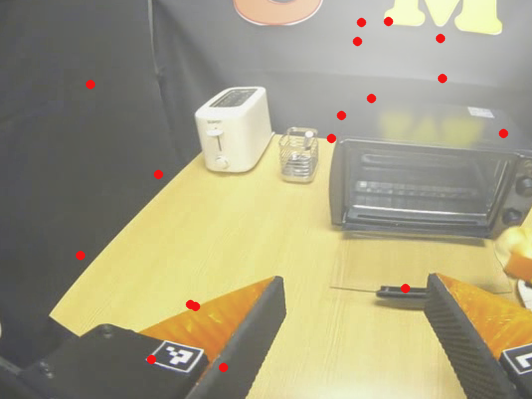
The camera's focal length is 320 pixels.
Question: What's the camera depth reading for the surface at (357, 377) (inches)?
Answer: About 11.9 inches

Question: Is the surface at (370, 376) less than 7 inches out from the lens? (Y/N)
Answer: N

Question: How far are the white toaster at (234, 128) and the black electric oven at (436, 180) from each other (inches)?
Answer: About 15.8 inches

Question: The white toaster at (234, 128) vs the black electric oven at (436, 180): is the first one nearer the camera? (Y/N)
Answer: N

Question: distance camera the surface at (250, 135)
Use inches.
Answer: About 26.1 inches

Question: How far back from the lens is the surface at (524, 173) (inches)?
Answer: About 12.9 inches

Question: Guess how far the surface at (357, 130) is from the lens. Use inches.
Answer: About 16.8 inches

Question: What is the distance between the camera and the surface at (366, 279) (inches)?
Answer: About 16.6 inches

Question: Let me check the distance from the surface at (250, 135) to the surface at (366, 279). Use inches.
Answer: About 16.0 inches

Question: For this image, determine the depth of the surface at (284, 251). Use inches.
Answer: About 19.4 inches

